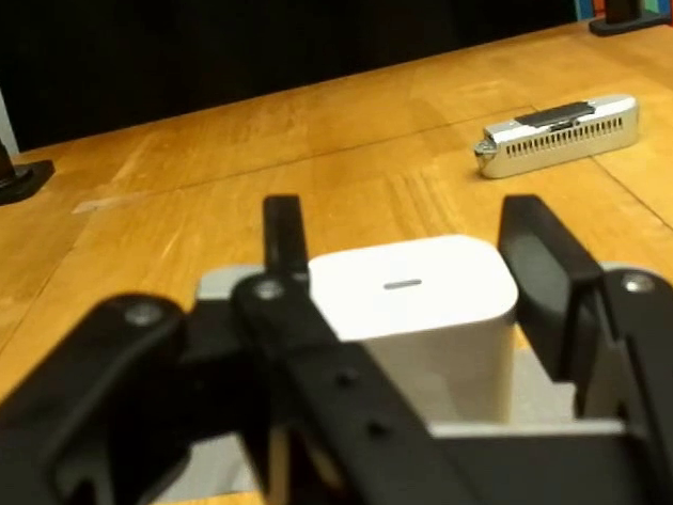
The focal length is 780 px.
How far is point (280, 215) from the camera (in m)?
0.155
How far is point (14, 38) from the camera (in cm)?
77.0
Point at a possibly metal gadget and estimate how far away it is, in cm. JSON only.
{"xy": [579, 129], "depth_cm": 42.6}
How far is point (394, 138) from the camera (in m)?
0.553
